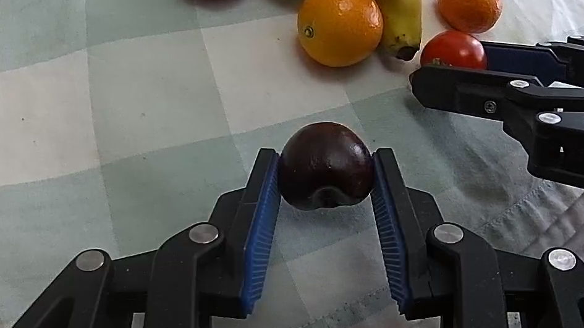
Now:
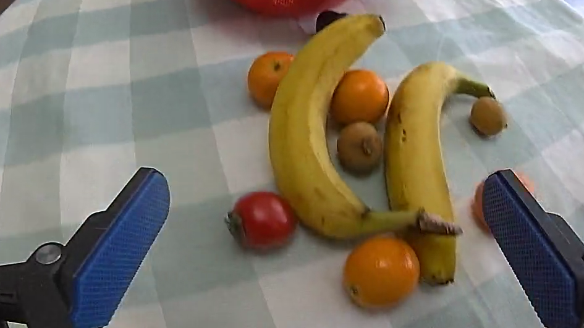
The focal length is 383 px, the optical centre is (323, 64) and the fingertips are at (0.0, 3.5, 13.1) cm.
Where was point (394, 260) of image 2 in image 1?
[354, 3]
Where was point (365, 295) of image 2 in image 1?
[319, 37]
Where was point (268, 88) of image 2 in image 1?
out of view
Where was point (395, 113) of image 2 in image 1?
out of view
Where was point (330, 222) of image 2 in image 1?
out of view
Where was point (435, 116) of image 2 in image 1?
out of view
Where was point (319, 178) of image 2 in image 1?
out of view
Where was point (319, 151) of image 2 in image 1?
out of view
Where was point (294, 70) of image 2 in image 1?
out of view
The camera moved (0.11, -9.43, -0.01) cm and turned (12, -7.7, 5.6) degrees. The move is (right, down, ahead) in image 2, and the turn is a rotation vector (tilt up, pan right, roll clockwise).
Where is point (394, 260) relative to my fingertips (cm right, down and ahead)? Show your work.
Same point in image 1: (354, 3)
Lens distortion: too large to triangulate
Depth ≈ 17.2 cm
Right of the camera ≈ 3.6 cm
Down from the camera ≈ 9.9 cm
From the fingertips = (right, down, depth) − fingertips = (3.6, 9.9, 17.2) − (0.0, 3.5, 13.1) = (3.6, 6.4, 4.1) cm
Is that point where the fingertips would close? no
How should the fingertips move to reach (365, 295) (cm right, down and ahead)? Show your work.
Same point in image 1: (319, 37)
Lens distortion: too large to triangulate
Depth ≈ 16.9 cm
Right of the camera ≈ 2.2 cm
Down from the camera ≈ 11.8 cm
From the fingertips = (right, down, depth) − fingertips = (2.2, 11.8, 16.9) − (0.0, 3.5, 13.1) = (2.2, 8.3, 3.8) cm
Is that point where the fingertips would close? no
